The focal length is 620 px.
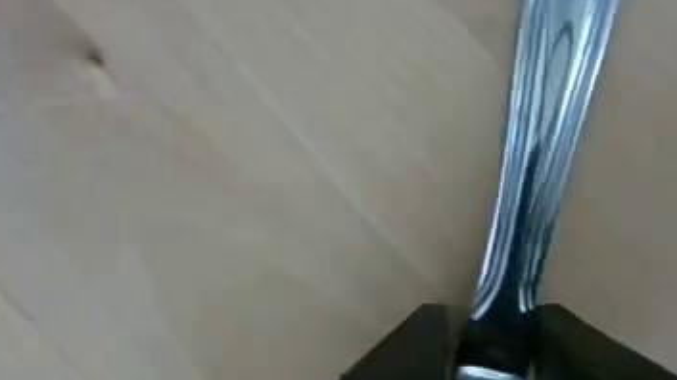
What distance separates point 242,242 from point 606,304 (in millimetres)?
63

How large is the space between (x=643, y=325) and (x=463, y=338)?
0.098 ft

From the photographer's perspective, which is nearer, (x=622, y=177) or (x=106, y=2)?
(x=622, y=177)

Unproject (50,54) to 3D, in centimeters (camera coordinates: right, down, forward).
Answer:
(-5.1, -2.4, 12.0)

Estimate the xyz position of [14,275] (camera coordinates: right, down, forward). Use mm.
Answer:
(-59, 16, 120)

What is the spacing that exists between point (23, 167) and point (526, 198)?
9.0 centimetres

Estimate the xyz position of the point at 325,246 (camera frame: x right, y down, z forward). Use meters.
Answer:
(-0.002, 0.010, 0.108)

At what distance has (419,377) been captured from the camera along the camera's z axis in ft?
0.25

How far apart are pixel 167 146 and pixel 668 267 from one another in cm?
8.8

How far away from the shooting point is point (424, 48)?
0.349 feet

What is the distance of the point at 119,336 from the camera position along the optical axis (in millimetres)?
115

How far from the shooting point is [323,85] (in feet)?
0.36

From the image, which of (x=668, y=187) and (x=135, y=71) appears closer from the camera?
(x=668, y=187)

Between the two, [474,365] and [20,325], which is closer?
[474,365]

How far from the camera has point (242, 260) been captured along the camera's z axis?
11.1 cm

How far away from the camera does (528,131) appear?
9.9 cm

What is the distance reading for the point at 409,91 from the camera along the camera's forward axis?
0.11m

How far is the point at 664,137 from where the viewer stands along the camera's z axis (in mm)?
97

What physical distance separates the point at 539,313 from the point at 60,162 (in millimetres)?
89

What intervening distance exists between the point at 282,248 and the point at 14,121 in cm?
5.5

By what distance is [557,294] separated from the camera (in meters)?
0.10
